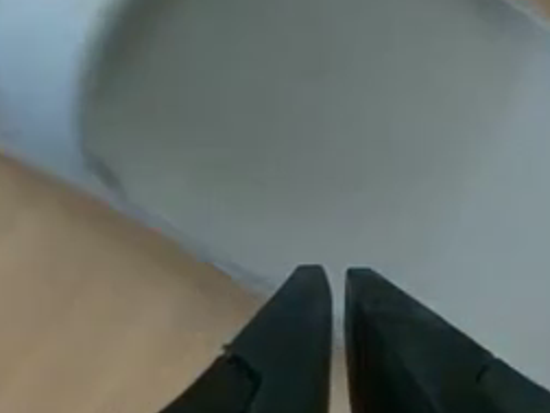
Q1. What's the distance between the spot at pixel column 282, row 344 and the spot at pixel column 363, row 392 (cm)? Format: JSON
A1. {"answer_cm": 1.8}

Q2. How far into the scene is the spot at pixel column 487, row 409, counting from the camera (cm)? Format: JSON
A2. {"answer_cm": 6.4}

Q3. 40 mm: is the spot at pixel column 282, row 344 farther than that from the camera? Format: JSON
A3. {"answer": true}

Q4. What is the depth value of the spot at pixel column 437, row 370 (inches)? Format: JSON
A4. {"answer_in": 2.8}

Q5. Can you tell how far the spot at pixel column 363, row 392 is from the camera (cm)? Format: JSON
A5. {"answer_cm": 8.9}

